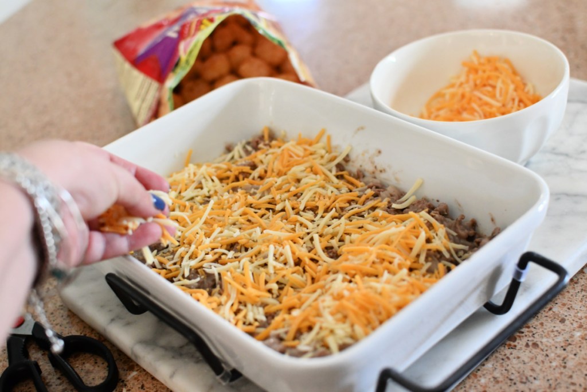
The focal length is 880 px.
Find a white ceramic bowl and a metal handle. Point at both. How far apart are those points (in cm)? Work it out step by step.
White ceramic bowl: pixel (445, 63), depth ~ 71.3 cm
Metal handle: pixel (147, 304), depth ~ 51.0 cm
Difference in the image plane ~ 27.0 cm
Depth difference = 71.3 - 51.0 = 20.3 cm
Distance = sqrt(difference in the image plane**2 + depth difference**2) = sqrt(27.0**2 + 20.3**2) = 33.8 cm
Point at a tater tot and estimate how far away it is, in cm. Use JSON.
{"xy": [254, 68], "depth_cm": 74.8}
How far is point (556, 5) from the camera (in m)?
0.904
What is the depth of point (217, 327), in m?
0.461
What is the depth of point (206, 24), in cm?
72.5
